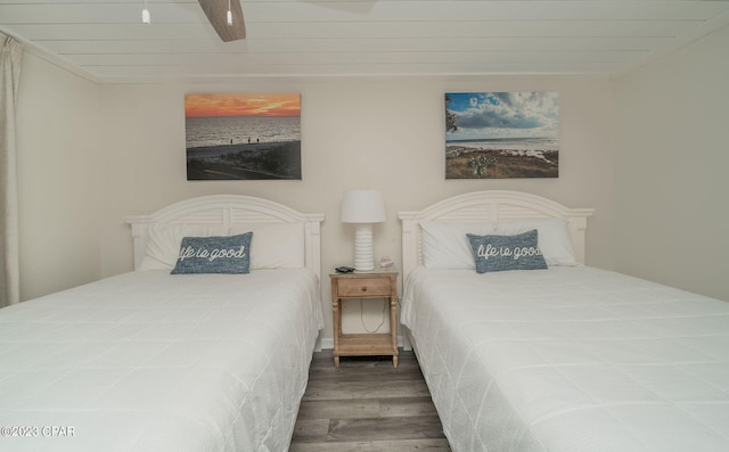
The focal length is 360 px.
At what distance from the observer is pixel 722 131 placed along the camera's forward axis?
208 cm

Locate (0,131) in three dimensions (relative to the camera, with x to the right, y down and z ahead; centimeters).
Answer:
(-211, -55, 206)

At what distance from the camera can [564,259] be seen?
253 centimetres

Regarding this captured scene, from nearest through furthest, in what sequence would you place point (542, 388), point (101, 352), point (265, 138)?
point (542, 388), point (101, 352), point (265, 138)

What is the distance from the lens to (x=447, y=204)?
9.40 feet

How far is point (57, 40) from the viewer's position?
7.11 ft

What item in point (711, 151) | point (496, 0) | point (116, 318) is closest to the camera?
point (116, 318)

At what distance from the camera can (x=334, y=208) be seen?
9.62ft

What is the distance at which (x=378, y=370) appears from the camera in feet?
8.18

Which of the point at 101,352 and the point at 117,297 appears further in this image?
the point at 117,297

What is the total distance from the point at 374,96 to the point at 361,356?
2.08 meters

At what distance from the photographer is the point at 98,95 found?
114 inches

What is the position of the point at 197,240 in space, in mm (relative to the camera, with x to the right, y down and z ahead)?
(-1171, 104, 2496)

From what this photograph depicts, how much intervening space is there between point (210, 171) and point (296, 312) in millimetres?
1647

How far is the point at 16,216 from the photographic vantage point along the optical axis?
82.8 inches

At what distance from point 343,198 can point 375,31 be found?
114 cm

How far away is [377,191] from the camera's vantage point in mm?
2602

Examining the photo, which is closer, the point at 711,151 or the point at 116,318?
the point at 116,318

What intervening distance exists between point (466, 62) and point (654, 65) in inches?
53.2

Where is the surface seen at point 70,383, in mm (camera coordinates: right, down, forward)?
(-751, 401, 908)

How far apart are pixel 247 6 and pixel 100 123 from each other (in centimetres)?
191

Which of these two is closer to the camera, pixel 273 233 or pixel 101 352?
pixel 101 352

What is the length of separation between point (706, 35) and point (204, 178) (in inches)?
139
